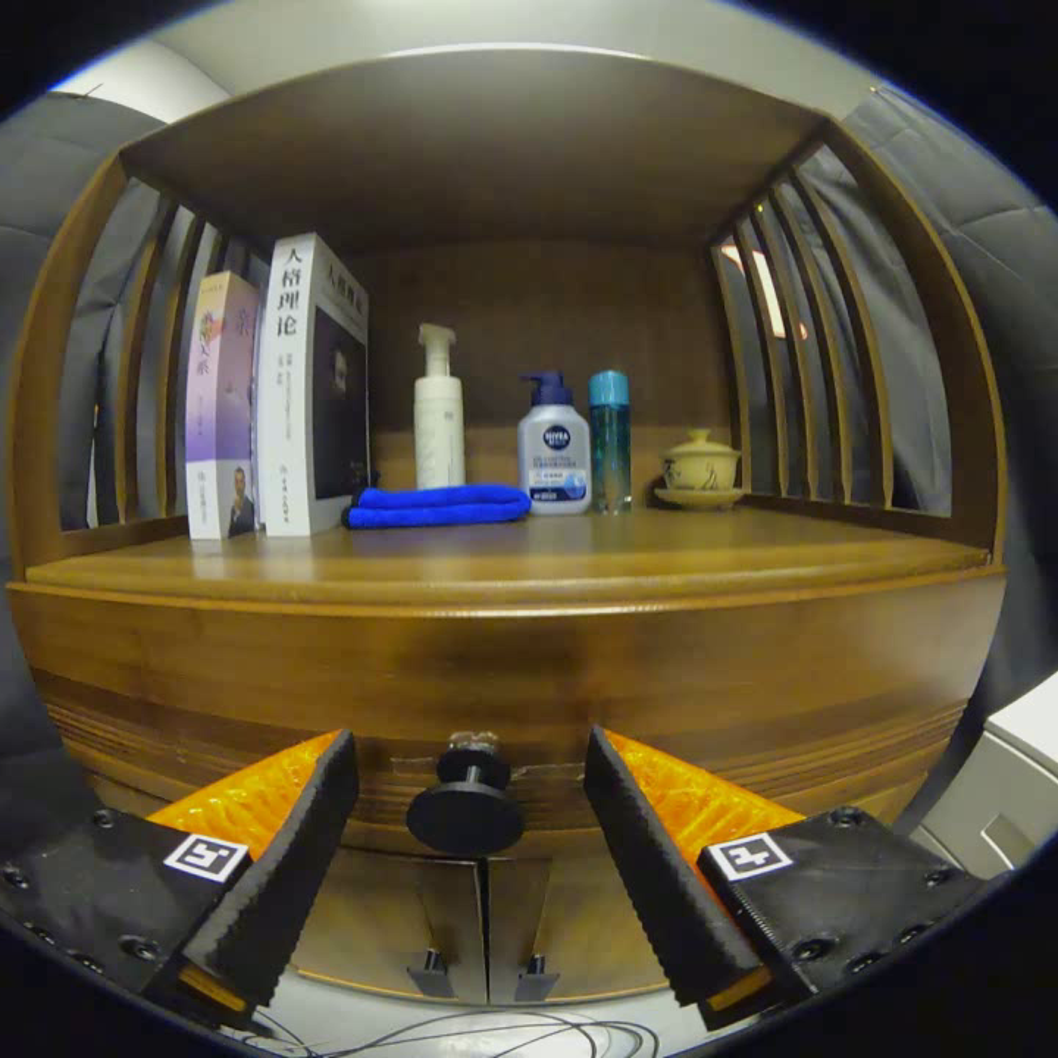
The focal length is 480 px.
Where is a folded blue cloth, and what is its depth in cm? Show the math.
Pixel: (438, 506)
Edge pixels: (348, 510), (530, 502)
Size in pixels = sqrt((530 - 348)**2 + (510 - 502)**2) = 182 px
True size ~ 13.2 cm
Distance = focal length * true size / size in pixels = 480 * 13.2 / 182 = 34.8 cm
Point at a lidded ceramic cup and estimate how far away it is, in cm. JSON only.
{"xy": [701, 468], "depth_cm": 38.9}
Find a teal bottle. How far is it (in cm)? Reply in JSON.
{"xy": [610, 438], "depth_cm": 39.7}
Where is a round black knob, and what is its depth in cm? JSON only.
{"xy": [468, 805], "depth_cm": 12.2}
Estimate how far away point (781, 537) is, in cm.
23.8
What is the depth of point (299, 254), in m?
0.278
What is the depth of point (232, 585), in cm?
17.5
